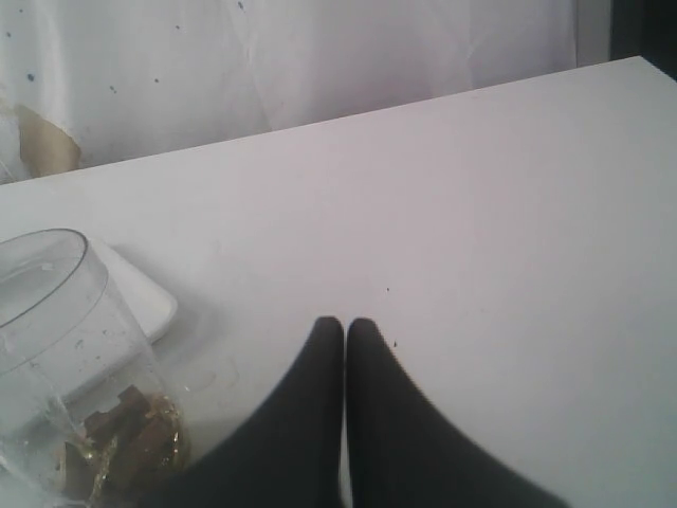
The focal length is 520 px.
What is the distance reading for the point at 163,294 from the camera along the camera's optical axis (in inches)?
19.15

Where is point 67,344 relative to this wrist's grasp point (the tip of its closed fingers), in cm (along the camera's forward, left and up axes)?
(12.8, 12.9, -2.0)

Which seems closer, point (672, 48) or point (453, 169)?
point (453, 169)

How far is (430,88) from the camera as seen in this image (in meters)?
0.830

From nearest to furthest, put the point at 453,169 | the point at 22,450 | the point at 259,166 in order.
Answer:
the point at 22,450 → the point at 453,169 → the point at 259,166

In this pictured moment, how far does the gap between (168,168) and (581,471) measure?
0.727 metres

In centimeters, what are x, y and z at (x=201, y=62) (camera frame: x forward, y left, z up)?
(85.0, 22.0, 27.3)

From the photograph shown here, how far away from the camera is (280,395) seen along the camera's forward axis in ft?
0.273

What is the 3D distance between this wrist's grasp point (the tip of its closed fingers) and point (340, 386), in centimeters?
3.3

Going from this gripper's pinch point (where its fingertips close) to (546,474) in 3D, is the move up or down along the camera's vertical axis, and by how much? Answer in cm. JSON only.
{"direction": "down", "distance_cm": 9.4}

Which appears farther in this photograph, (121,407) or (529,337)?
(529,337)

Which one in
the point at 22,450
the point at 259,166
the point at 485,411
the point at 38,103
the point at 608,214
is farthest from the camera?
the point at 38,103

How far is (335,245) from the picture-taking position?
519 millimetres

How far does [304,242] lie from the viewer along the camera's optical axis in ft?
1.764

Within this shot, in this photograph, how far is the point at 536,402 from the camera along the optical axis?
0.315 meters

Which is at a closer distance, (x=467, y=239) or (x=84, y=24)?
(x=467, y=239)

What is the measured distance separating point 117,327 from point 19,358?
53 millimetres

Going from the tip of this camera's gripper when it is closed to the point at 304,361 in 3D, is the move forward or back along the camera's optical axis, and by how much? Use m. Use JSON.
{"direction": "back", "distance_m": 0.028}

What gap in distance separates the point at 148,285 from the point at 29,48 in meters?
0.607

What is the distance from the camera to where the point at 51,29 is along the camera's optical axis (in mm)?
857

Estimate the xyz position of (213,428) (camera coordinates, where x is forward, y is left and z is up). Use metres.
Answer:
(0.360, 0.085, -0.135)

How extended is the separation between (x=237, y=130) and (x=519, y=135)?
1.596 ft

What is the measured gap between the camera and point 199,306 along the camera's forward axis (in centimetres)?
48.7

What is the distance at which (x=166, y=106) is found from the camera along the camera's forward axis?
899mm

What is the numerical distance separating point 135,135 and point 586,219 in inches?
30.27

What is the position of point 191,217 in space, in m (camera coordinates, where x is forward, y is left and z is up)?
(0.658, 0.183, 0.018)

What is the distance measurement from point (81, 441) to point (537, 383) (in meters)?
0.262
